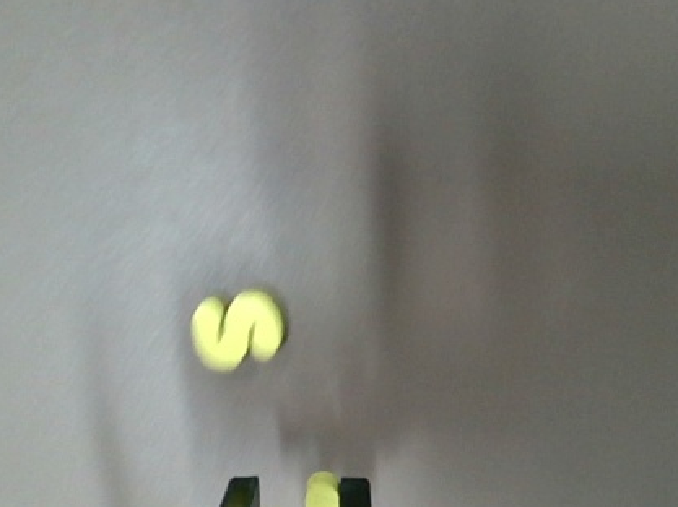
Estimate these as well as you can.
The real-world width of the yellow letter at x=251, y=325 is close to 1.7 centimeters.
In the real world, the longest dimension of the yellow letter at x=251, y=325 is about 2.6 centimeters.
